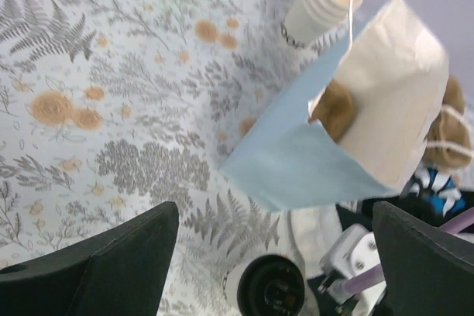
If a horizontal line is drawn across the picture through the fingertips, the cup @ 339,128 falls above it.
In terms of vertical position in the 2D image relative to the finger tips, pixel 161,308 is further down.
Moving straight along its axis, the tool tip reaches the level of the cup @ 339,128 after 30.7cm.
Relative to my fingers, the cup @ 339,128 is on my right.
